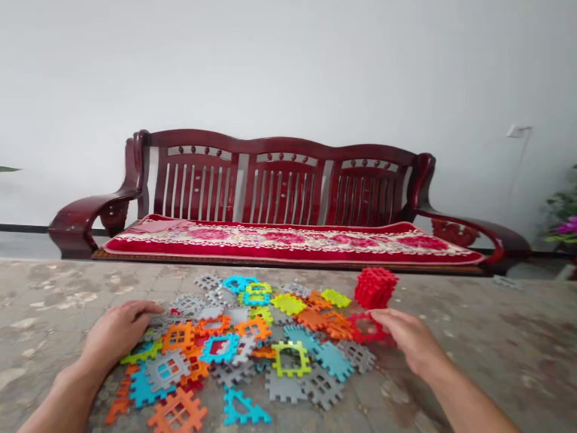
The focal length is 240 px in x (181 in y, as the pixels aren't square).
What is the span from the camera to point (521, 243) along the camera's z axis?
119.5cm

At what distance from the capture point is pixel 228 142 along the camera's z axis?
1.244m

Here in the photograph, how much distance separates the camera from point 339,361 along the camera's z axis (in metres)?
0.387

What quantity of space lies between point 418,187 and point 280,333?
147.4 cm

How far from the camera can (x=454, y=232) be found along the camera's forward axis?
135.2 centimetres

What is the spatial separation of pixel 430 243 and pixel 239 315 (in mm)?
1239

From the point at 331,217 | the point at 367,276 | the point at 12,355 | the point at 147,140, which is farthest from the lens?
the point at 331,217

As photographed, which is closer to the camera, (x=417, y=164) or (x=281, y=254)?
(x=281, y=254)

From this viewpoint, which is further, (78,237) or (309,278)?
(78,237)

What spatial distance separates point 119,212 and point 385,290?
109.6 cm

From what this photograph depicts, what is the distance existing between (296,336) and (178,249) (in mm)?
616

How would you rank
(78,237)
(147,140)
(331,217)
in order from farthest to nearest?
(331,217), (147,140), (78,237)

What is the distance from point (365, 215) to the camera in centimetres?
155.4

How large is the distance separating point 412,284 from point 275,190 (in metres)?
0.888

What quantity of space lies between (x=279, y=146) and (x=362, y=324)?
1.169 m

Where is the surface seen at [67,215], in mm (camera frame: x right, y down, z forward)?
(-777, -2, 714)

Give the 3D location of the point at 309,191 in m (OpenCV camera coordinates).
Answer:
(0.113, -0.204, 1.426)

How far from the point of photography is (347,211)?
4.952 feet

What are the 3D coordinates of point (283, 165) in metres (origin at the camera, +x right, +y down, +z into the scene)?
(-0.035, -0.390, 1.353)

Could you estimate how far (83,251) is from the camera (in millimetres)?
759

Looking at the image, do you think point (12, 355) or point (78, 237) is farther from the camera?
point (78, 237)

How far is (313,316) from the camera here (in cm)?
44.6

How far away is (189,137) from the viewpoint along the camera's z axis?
3.876ft
